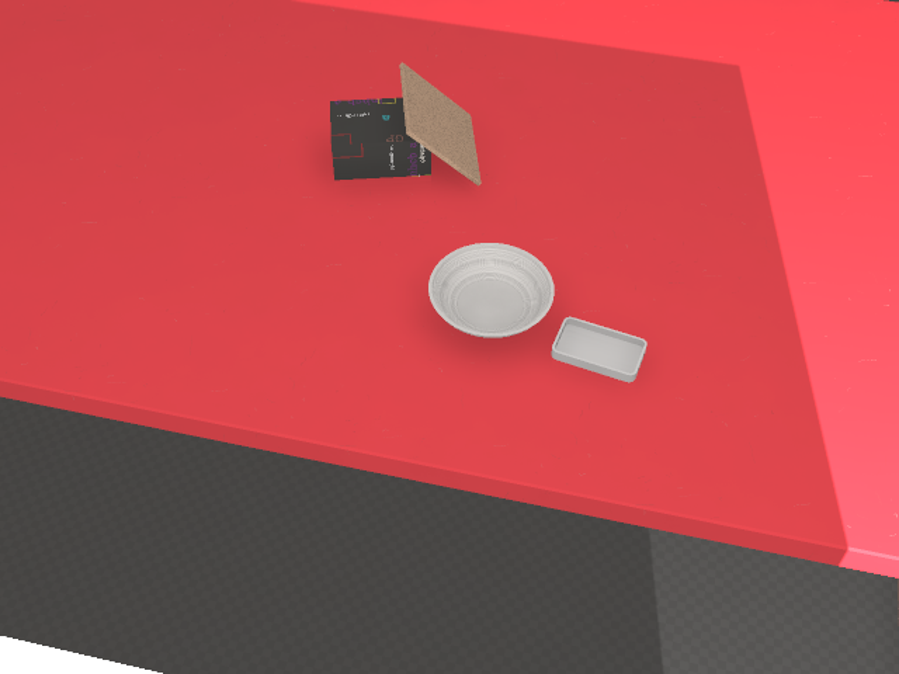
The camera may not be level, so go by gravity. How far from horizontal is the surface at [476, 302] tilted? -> 0°.
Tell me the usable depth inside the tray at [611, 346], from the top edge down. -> 8 millimeters.
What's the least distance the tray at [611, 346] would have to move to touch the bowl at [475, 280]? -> 19 millimeters.
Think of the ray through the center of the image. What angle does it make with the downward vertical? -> 39°.
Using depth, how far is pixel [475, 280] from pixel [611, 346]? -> 143 millimeters.
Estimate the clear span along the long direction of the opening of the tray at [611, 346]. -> 73 millimeters.
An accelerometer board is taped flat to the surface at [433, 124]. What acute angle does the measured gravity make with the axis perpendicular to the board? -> 45°.
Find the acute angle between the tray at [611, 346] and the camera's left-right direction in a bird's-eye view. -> 22°.
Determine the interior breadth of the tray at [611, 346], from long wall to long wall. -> 40 millimeters.
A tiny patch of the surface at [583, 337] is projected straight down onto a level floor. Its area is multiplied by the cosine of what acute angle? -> 1°.
